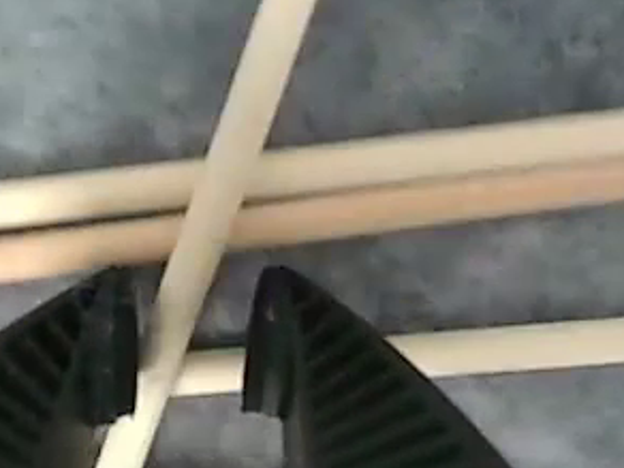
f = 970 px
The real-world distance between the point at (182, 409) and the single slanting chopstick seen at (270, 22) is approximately 6.0 centimeters.
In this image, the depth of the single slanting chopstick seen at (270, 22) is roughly 12.8 centimeters.
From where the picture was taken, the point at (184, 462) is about 15.3 centimeters away.
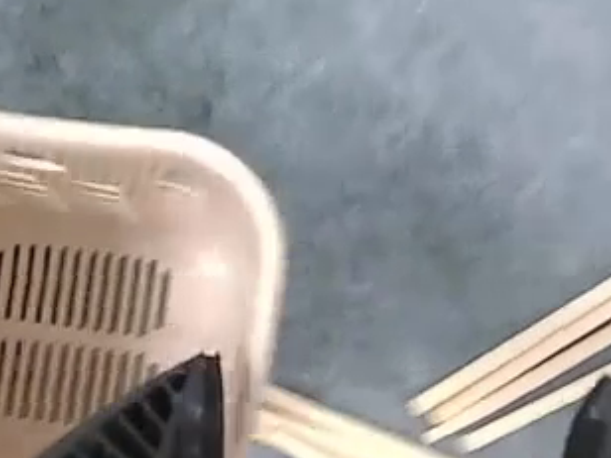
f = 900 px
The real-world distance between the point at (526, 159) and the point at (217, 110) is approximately 10.4 centimeters.
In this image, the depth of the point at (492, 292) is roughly 30.0 centimeters.
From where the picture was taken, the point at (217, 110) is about 29.0 centimeters away.
